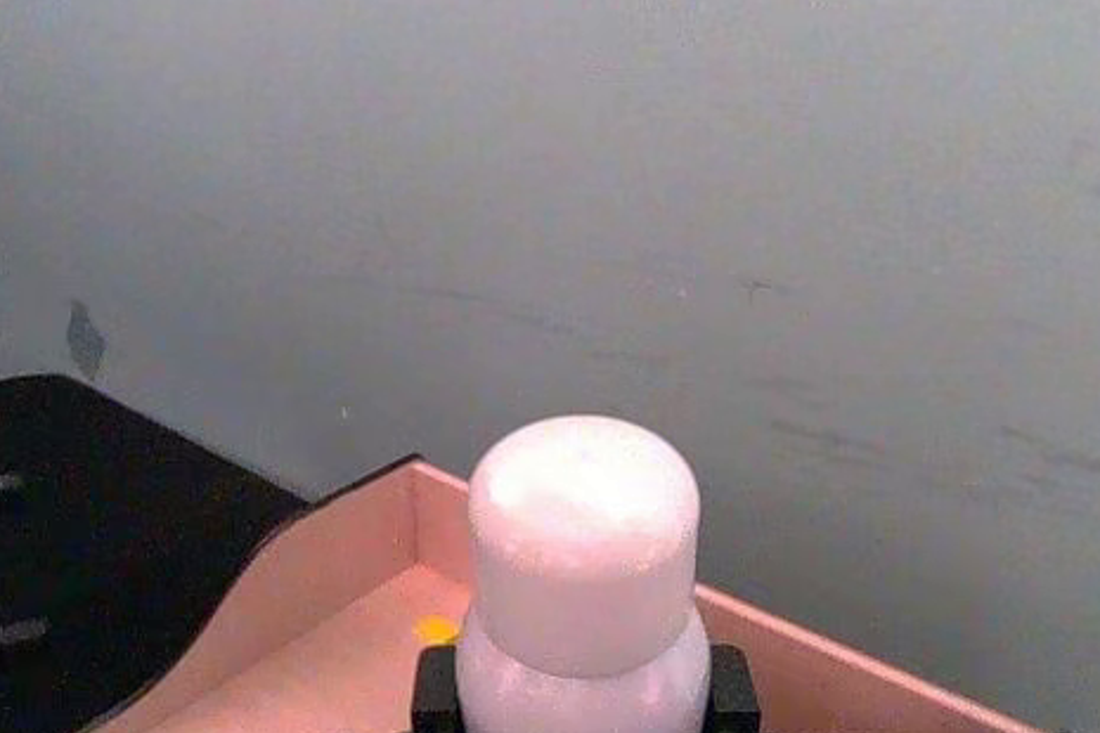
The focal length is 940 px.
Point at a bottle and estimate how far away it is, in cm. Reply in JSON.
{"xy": [583, 637], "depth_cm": 12.6}
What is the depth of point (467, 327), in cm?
50.4
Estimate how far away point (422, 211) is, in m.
0.496
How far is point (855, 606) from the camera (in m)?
0.410
